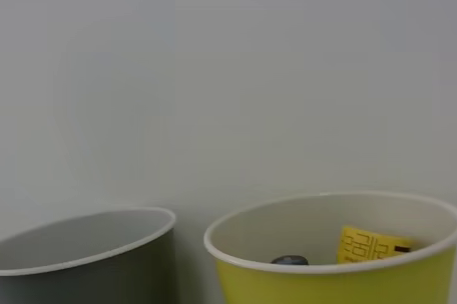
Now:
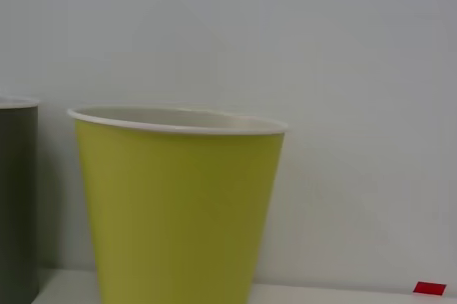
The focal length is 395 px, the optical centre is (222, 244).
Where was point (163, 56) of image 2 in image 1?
[291, 145]
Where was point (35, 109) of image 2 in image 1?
[171, 231]
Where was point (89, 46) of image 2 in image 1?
[214, 150]
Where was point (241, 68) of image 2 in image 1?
[381, 141]
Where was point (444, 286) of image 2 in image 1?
out of view
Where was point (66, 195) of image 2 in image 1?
[207, 293]
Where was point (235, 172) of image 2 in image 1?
[406, 301]
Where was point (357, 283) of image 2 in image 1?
out of view
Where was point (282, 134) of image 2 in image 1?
out of view
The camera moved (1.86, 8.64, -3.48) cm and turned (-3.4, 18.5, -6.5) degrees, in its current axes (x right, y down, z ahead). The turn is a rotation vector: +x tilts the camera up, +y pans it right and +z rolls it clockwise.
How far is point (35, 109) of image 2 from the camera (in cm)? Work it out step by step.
Same point in image 1: (171, 231)
Lens distortion: small
With the camera's turn undone = (171, 231) rotated by (3.4, -18.5, 6.5) degrees = (34, 191)
Disparity in y = 191 - 109 = 82 px
Pixels from centre = 191 - 244 = -53 px
Depth = (focal length * move down - pixels from centre * move ahead) / disparity = (395 * 8.64 - (-53) * (-3.48)) / 82 = (3412.8 - 184.44) / 82 = 3228.36 / 82 = 39.4 cm
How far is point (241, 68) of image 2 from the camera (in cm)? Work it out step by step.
Same point in image 1: (381, 141)
Lens distortion: small
With the camera's turn undone = (381, 141) rotated by (3.4, -18.5, 6.5) degrees = (258, 135)
Disparity in y = 135 - 68 = 67 px
Pixels from centre = 135 - 244 = -109 px
Depth = (focal length * move down - pixels from centre * move ahead) / disparity = (395 * 8.64 - (-109) * (-3.48)) / 67 = (3412.8 - 379.32) / 67 = 3033.48 / 67 = 45.3 cm
